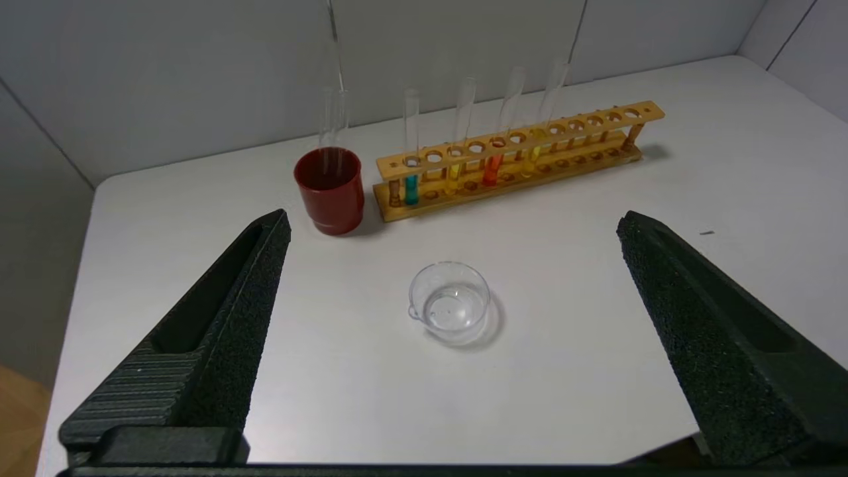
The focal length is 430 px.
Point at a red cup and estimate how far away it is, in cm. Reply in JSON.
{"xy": [336, 209], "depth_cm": 52.2}
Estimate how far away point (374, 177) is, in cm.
62.4
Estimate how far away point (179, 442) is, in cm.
6.1
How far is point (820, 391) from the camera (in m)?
0.067
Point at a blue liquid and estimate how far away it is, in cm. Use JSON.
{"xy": [411, 199], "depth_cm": 57.5}
